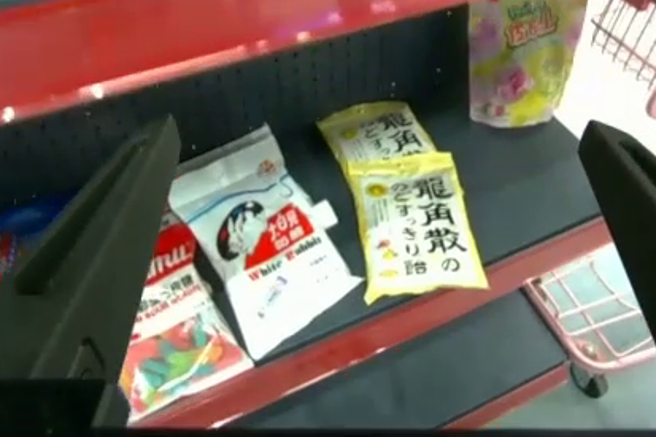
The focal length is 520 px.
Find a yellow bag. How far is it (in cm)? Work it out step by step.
Pixel: (420, 251)
Edges: (361, 233), (467, 218)
Apparent span = √((467 - 361)² + (233 - 218)²) = 107 px
Real span ≈ 12.4 cm
Depth = focal length · real span / apparent span = 520 · 12.4 / 107 = 60.3 cm
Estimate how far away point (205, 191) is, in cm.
59.3
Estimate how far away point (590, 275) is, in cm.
115.6
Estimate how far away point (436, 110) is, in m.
0.76
